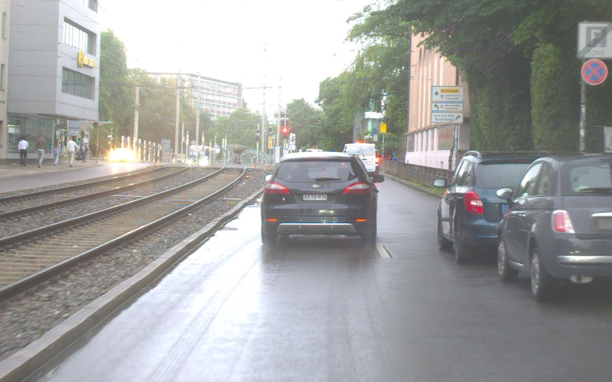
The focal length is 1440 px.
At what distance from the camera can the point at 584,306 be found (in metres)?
13.9

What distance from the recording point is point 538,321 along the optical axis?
41.8ft

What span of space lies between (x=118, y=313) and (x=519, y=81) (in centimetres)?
3894

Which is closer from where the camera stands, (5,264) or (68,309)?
(68,309)

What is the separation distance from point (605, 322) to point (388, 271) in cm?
462

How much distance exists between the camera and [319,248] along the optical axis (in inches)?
844

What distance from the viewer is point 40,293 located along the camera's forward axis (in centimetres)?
1447

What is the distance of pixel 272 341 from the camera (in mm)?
11370

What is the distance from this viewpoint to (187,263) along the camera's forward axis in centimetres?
1889

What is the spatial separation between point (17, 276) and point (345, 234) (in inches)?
267

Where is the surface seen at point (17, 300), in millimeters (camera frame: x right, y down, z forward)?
(-2727, 1029, 13620)

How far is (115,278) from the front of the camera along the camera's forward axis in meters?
16.2

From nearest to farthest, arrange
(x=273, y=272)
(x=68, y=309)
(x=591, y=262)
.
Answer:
1. (x=68, y=309)
2. (x=591, y=262)
3. (x=273, y=272)

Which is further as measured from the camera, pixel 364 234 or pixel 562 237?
pixel 364 234

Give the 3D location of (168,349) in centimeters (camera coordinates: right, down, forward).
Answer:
(-105, 121, 1106)

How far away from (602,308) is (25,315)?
18.1 ft

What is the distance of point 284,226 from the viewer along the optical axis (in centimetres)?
2154

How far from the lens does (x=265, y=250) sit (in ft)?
70.5

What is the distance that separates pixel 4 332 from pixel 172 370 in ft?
7.03

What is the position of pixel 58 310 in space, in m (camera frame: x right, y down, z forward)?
(-2.23, 1.06, 12.99)

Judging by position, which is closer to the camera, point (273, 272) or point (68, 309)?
point (68, 309)

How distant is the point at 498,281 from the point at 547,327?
4.15 meters

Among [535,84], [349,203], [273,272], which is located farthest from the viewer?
[535,84]
